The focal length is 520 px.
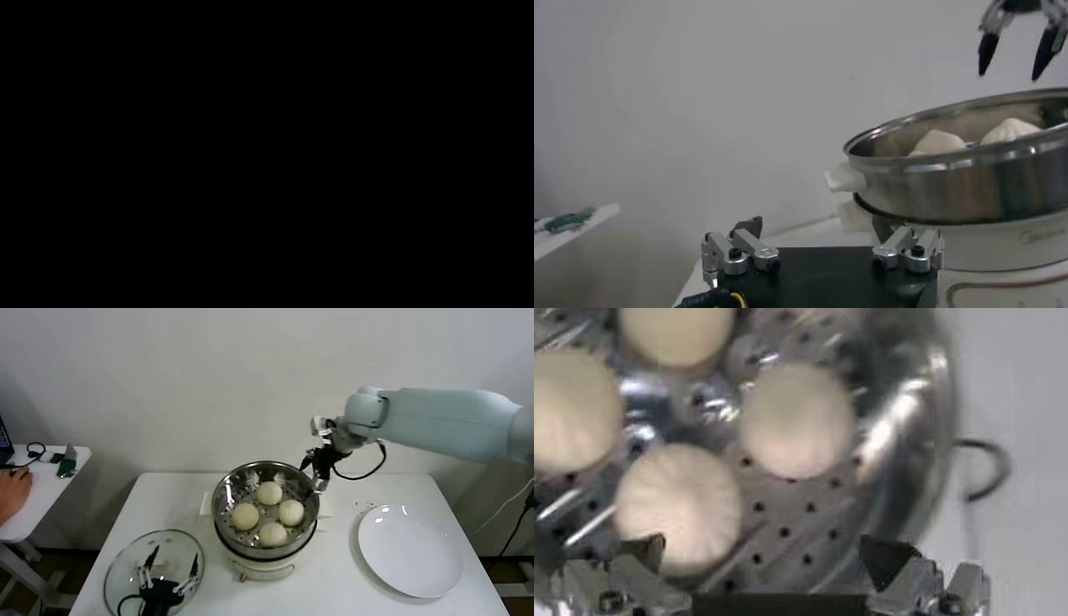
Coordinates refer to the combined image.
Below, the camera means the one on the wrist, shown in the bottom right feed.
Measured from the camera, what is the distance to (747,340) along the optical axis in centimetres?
35.9

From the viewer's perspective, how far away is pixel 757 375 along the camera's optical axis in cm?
35.5

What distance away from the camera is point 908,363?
328 millimetres

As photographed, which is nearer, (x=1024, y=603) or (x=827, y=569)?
(x=827, y=569)

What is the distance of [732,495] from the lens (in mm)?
297

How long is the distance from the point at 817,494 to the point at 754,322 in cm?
12.8

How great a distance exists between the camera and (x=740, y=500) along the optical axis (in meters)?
0.30

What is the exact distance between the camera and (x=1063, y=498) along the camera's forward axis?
60.0 centimetres

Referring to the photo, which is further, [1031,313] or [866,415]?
[1031,313]

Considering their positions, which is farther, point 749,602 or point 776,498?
point 776,498

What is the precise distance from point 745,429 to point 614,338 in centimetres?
10.6

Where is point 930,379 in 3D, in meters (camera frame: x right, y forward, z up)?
(0.075, 0.317, 0.049)

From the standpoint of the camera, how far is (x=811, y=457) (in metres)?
0.33

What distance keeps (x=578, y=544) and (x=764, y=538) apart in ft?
0.37

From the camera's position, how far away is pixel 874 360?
1.153 ft

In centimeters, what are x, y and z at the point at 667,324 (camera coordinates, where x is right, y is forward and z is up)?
(-8.3, 31.4, 8.6)
